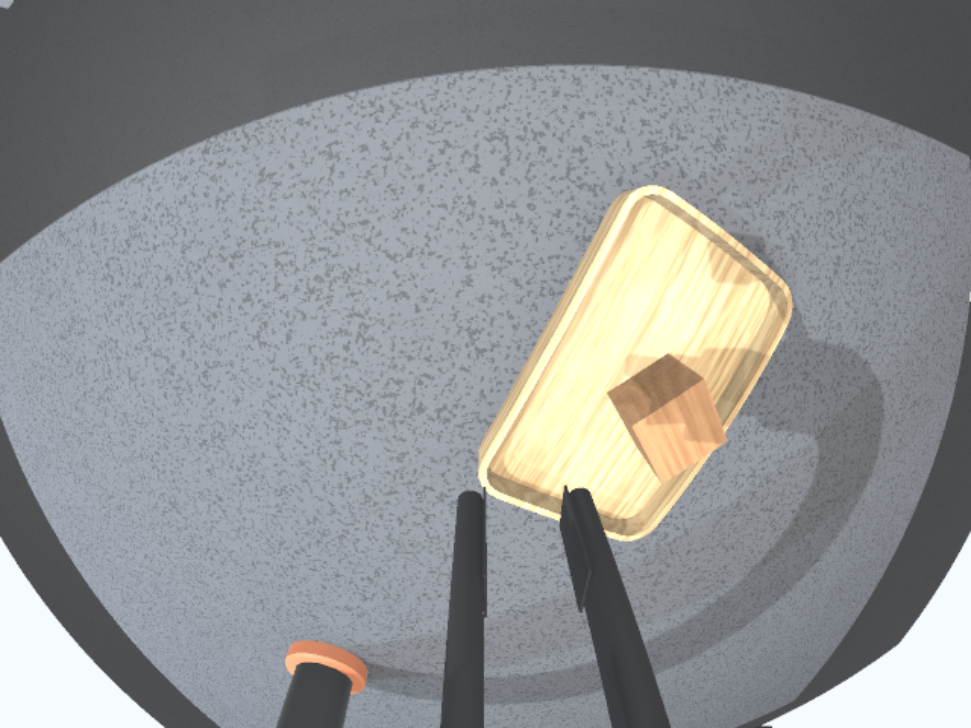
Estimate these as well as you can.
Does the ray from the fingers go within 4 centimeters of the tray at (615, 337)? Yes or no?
no
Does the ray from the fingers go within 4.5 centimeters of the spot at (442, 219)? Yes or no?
no
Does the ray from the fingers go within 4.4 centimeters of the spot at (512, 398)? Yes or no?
yes
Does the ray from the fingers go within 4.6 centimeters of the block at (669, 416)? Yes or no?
no
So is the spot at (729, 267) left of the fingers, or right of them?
right
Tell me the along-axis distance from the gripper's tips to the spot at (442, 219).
about 0.149 meters
